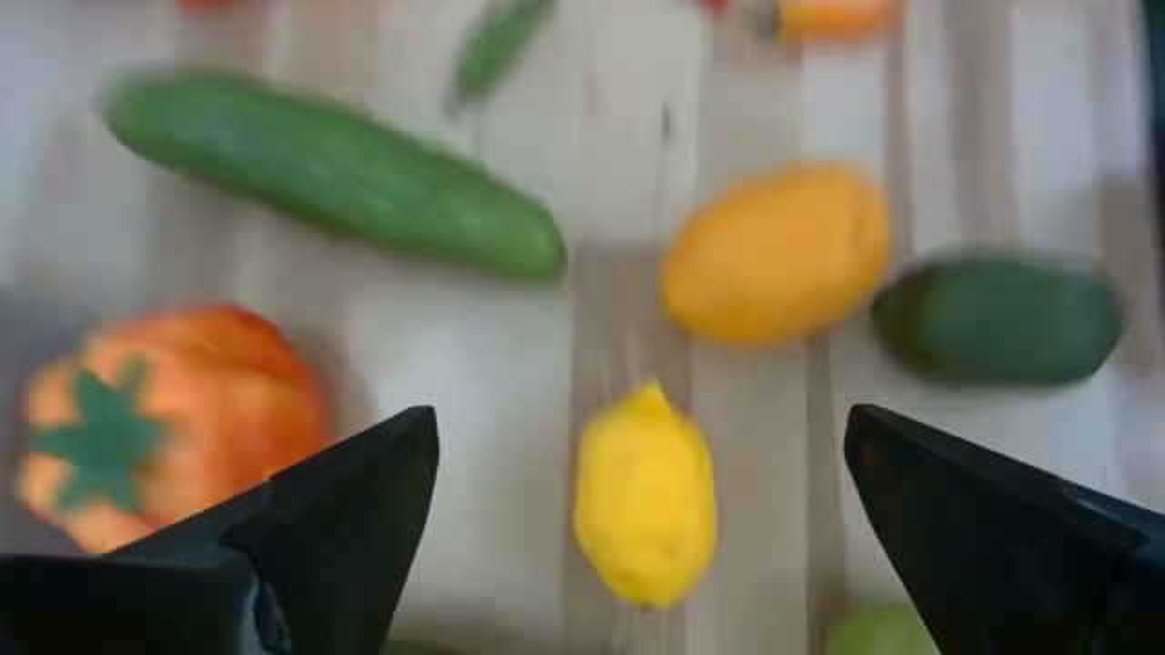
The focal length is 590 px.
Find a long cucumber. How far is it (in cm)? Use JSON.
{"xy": [330, 168], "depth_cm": 19.6}
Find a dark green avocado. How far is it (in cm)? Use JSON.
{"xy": [1000, 317], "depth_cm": 18.6}
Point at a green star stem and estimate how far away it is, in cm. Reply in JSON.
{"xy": [104, 441], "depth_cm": 16.1}
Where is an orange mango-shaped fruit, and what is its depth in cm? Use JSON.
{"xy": [778, 251], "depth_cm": 18.3}
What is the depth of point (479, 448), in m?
0.220
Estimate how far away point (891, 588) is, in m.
0.214
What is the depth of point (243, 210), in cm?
23.0
